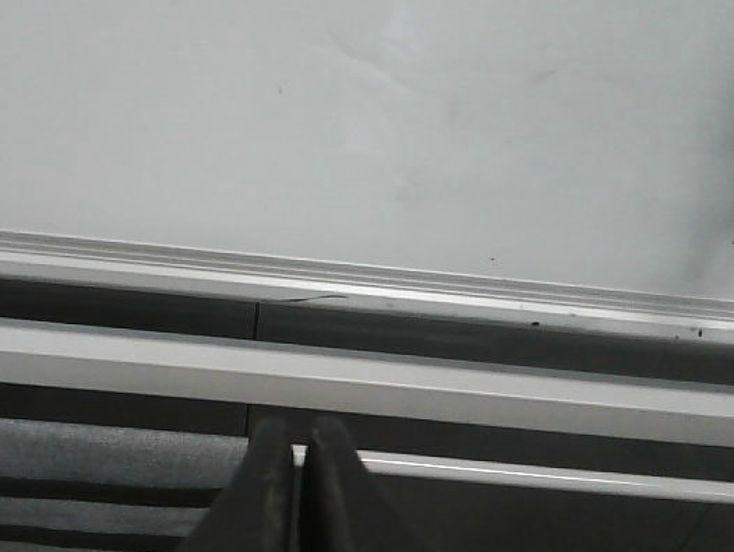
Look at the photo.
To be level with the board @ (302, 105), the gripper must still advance 13 centimetres.
